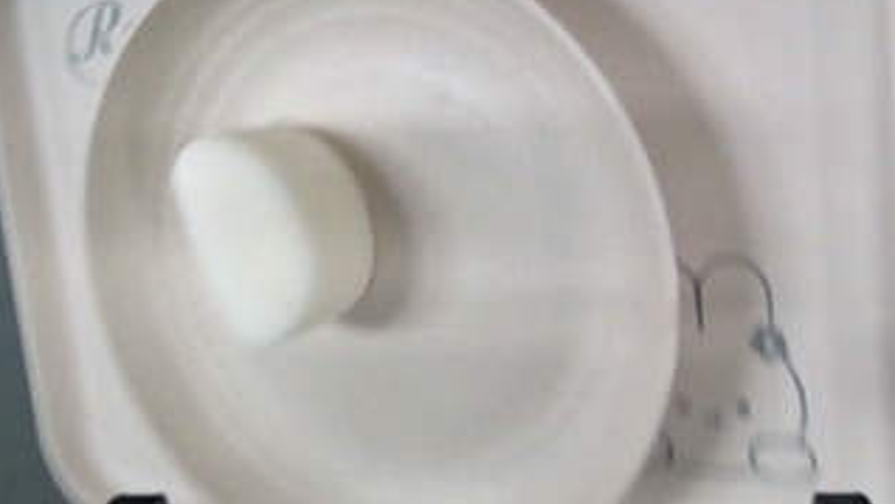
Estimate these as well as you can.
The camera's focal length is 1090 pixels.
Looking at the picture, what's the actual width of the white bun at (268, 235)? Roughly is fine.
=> Roughly 5 centimetres.
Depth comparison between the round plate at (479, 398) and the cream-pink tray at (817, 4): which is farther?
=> The round plate.
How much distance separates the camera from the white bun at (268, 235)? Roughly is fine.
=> Roughly 30 centimetres.
